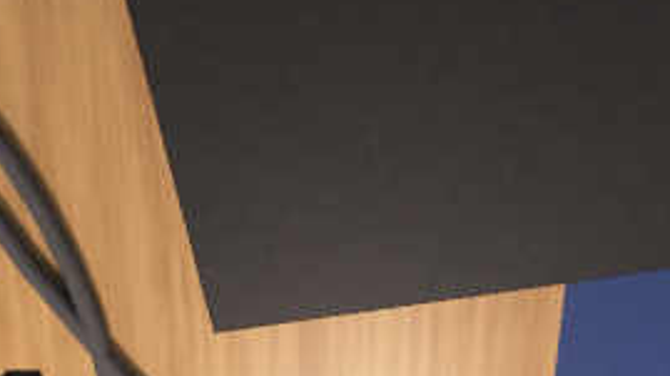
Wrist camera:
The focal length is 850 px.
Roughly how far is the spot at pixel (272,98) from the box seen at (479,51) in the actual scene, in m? 0.039
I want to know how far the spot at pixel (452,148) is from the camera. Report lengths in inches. 6.4
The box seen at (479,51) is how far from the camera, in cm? 15.7
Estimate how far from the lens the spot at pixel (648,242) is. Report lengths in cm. 16.4
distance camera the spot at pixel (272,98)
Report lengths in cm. 16.3
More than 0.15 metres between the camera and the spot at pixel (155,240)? yes
